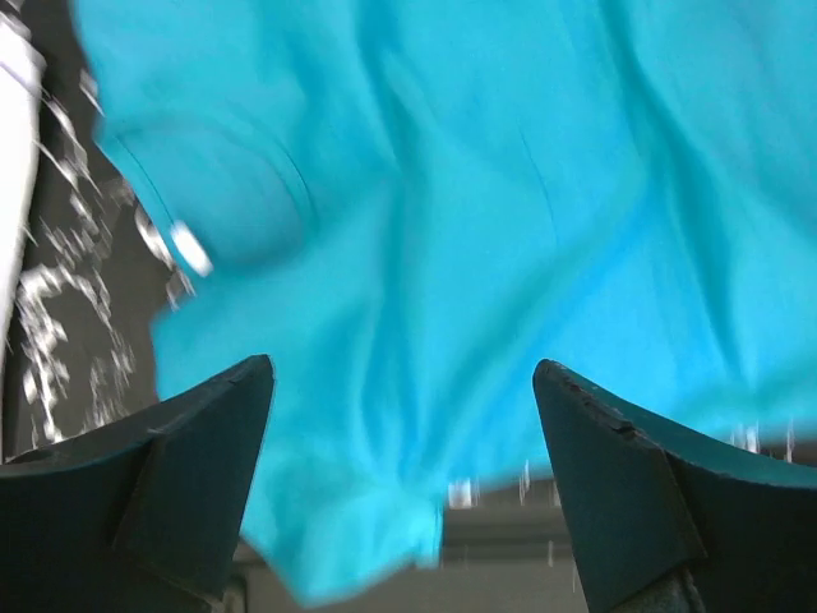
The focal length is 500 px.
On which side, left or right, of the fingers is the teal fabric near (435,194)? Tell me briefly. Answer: Right, as far as I can tell.
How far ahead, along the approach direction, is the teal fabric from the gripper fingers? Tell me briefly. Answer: 18.0cm more.
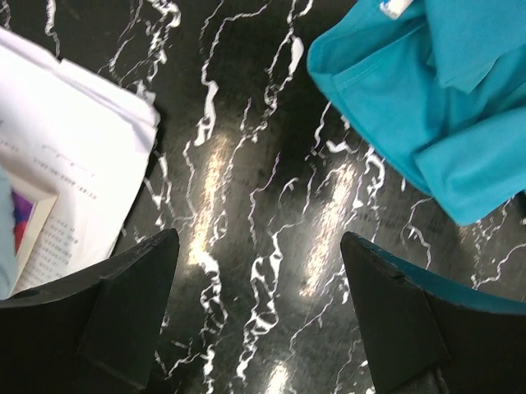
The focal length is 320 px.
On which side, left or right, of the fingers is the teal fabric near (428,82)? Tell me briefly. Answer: Right, as far as I can tell.
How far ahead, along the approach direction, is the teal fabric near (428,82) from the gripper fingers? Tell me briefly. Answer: 13.0cm more.
